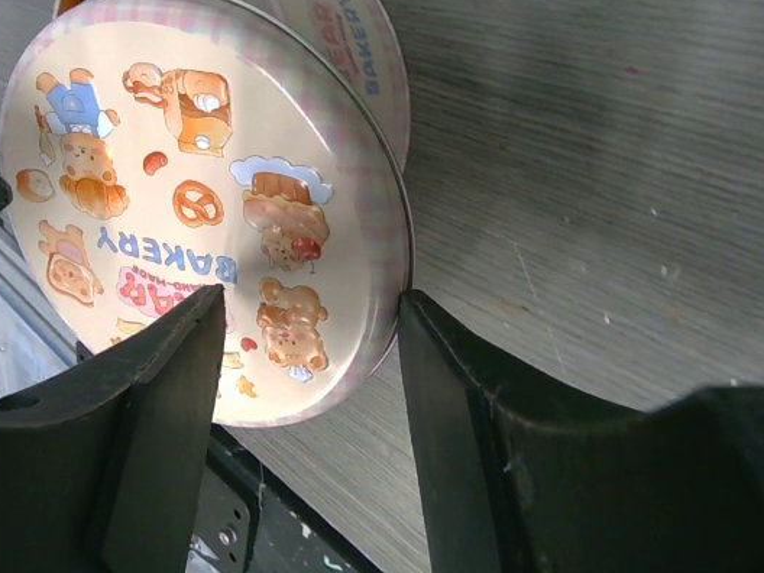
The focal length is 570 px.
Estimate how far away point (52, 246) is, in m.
0.179
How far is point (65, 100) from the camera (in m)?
0.151
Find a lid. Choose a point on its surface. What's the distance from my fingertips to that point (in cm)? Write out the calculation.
Where the fingertips would meet: pixel (309, 300), depth ≈ 14.9 cm
Lid: pixel (196, 168), depth ≈ 14.2 cm
Forward = object depth - fingertip depth = 14.2 - 14.9 = -0.7 cm
Right of the fingertips ≈ -2.8 cm
Down from the fingertips ≈ -3.4 cm
Total distance = √(forward² + right² + down²) = √((-0.7)² + (-2.8)² + (-3.4)²) = 4.5 cm
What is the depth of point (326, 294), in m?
0.143
